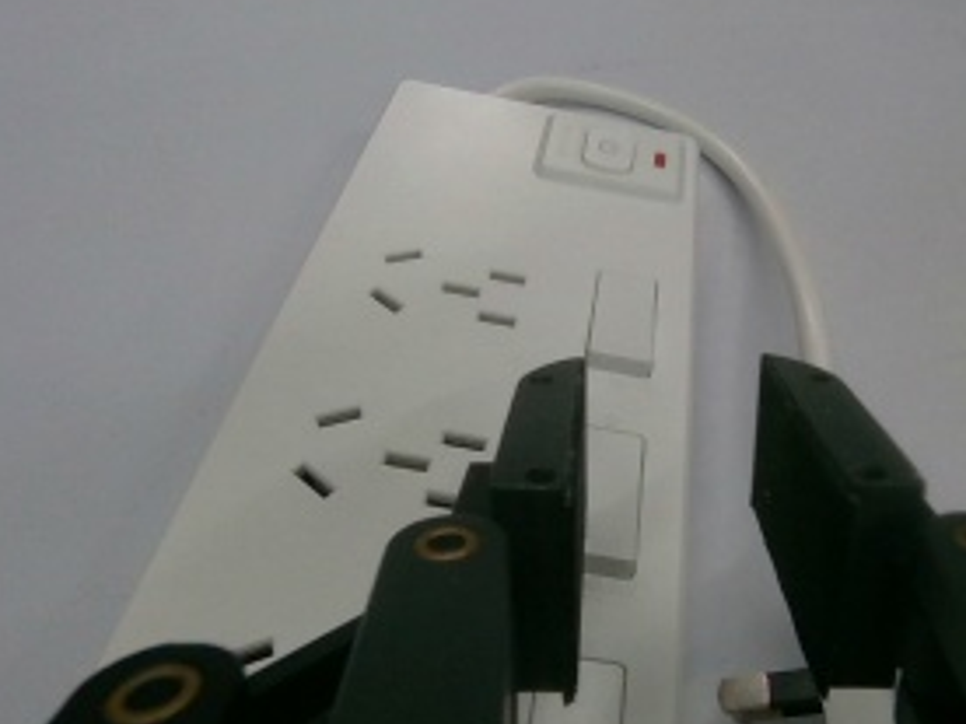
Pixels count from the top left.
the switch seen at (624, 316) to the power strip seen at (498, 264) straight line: 0.031 metres.
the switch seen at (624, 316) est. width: 0.013 metres.
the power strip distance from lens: 0.170 metres.
